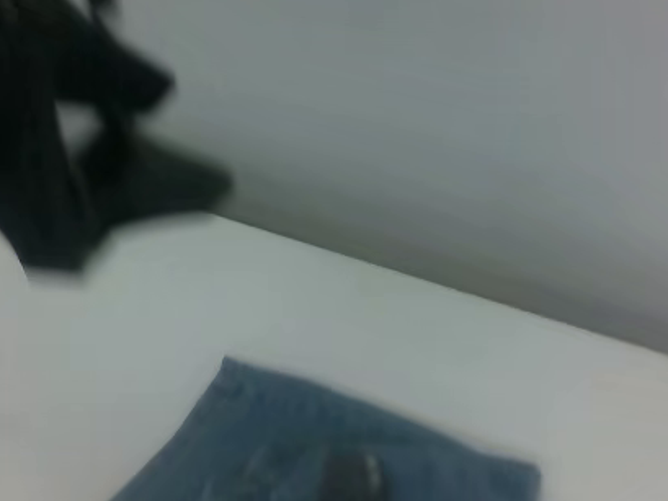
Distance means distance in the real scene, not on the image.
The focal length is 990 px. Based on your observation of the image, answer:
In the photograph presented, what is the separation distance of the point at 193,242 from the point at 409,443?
0.964ft

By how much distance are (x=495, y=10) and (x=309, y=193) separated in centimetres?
31.1

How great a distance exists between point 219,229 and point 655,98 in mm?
401

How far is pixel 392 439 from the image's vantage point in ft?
2.459

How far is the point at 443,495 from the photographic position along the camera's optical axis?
71.3 centimetres

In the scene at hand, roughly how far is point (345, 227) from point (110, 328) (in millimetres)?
255

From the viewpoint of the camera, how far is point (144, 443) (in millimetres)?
783

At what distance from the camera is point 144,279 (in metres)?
0.892

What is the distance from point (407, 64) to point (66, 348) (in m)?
0.377

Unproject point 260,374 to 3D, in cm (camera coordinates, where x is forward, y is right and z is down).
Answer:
(80.6, -6.0, 10.1)

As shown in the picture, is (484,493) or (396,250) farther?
(396,250)

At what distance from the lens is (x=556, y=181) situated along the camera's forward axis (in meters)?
0.812

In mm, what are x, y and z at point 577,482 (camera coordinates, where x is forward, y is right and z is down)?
(727, 173, 166)

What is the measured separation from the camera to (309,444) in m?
0.760

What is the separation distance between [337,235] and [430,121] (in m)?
0.211

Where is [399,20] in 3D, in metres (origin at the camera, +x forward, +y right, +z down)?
(0.751, 0.049, -0.173)

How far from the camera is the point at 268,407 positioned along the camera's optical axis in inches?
30.94

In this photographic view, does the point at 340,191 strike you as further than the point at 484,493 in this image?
Yes

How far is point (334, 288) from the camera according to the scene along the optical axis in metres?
0.865

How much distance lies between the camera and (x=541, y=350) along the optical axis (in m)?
0.804
